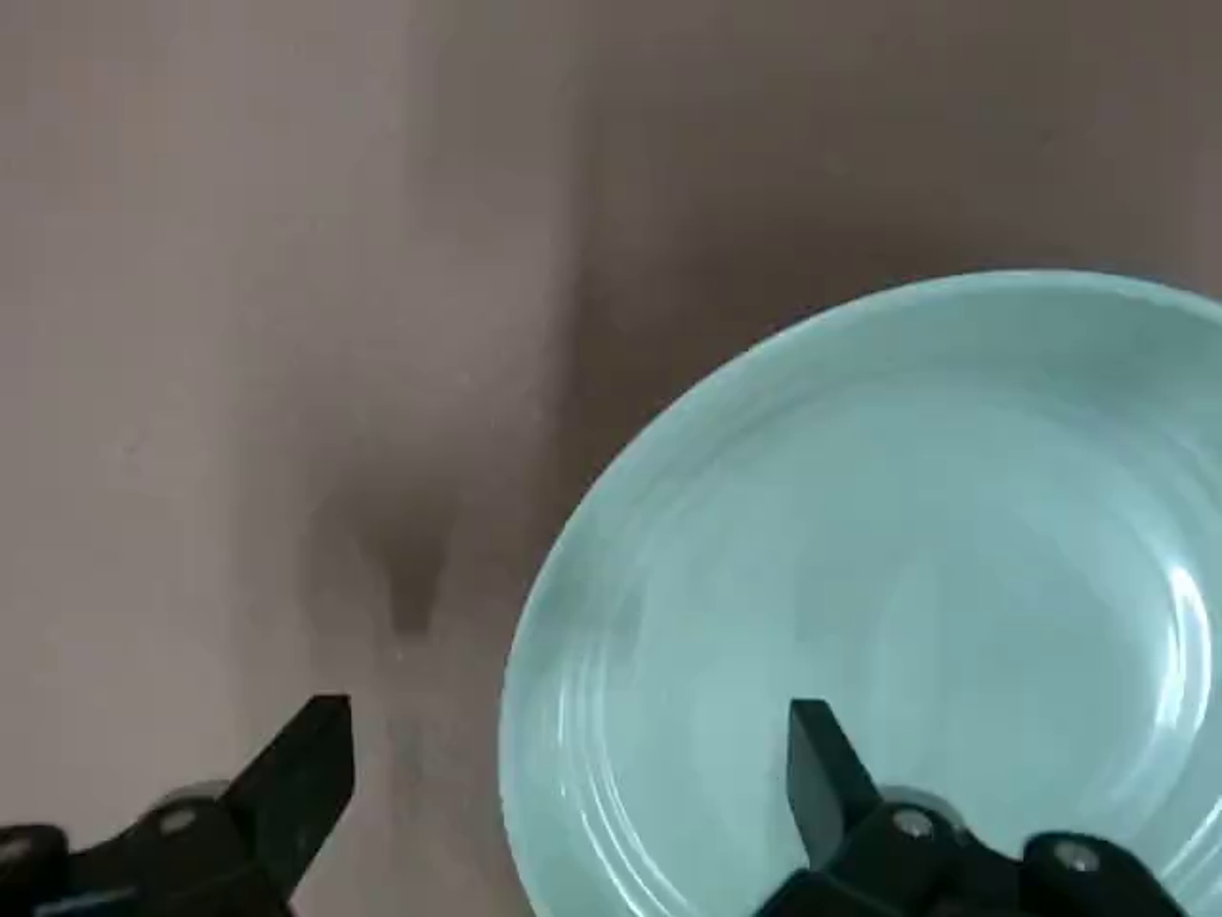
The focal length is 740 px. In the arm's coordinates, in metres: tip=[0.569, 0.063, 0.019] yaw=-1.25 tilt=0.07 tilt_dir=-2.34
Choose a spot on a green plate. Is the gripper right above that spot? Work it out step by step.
Green plate: at (919, 612)
Going straight down, the gripper lands at: (576, 690)
Gap right in the image: about 0.079 m
Gap up in the image: about 0.015 m
Image right, in the arm's axes = (cos(yaw), sin(yaw)) = (cos(-1.25), sin(-1.25)) = (0.315, -0.949)
Image up, in the arm's axes = (-sin(yaw), cos(yaw)) = (0.949, 0.315)
Move = gap right * image right + gap up * image up = 0.079 * (0.315, -0.949) + 0.015 * (0.949, 0.315) = (0.039, -0.070) m
Target = tip + move = (0.569, 0.063) + (0.039, -0.070) = (0.608, -0.007) m
Distance to move = sqrt(0.039^2 + (-0.070)^2) = 0.080 m
Lined up (within 0.02 m)? 0.080 >= 0.02, so no
